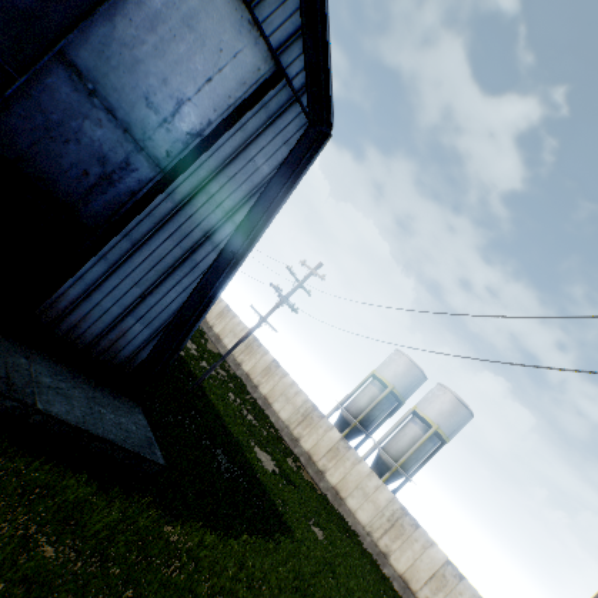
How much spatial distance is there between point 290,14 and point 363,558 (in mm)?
24914

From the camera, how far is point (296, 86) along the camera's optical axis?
14258 millimetres

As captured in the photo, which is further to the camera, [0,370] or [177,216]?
[177,216]

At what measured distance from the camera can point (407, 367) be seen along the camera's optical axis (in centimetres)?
4086

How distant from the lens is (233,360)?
144ft

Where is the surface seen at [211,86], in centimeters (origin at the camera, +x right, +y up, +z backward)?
(-232, 566, -1307)

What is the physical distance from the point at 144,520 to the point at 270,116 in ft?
38.6

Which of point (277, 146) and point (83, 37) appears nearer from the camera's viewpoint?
point (83, 37)

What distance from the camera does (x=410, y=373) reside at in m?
40.8

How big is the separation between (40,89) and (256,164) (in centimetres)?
577

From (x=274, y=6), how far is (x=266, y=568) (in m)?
16.5

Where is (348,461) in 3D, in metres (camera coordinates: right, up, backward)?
(3.60, -11.76, -31.64)

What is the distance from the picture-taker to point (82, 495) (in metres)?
9.75

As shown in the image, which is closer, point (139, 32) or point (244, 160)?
point (139, 32)

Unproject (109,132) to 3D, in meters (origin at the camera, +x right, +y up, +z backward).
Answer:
(-4.80, 4.16, -12.30)

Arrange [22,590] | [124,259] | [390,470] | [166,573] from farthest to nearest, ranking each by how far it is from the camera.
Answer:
[390,470] → [124,259] → [166,573] → [22,590]

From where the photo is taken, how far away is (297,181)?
1523cm

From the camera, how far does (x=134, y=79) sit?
12.1 metres

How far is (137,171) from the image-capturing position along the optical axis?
1304 cm

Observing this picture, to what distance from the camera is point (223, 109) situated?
44.2 ft

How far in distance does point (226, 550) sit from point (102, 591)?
5.05 meters

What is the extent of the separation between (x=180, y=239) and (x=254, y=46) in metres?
5.71

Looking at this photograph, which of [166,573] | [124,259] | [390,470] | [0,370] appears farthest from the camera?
[390,470]
